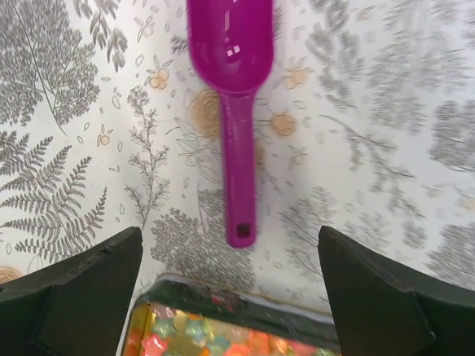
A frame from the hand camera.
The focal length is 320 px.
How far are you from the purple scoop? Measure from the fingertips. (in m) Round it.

Distance from the fingertips to the purple scoop: 0.17 m.

